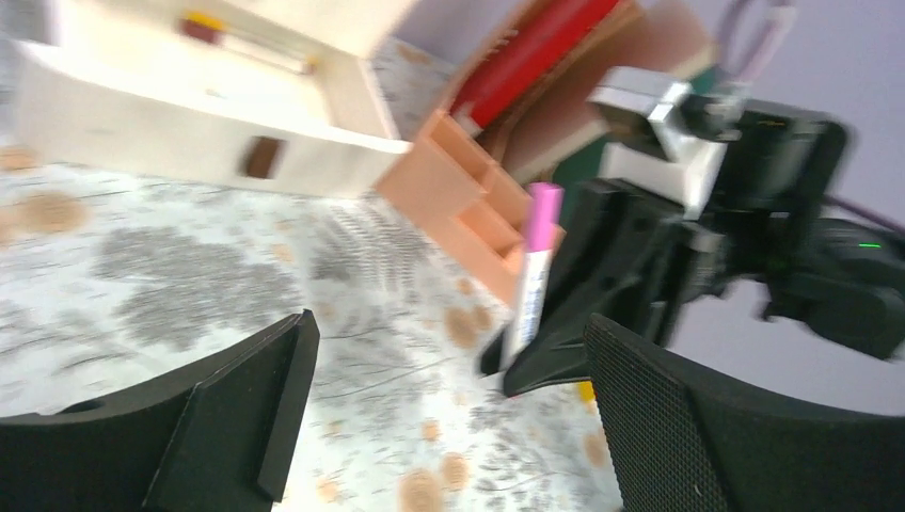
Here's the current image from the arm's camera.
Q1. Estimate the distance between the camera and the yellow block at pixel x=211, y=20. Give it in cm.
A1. 40.1 cm

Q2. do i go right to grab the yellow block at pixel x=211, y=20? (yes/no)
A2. No

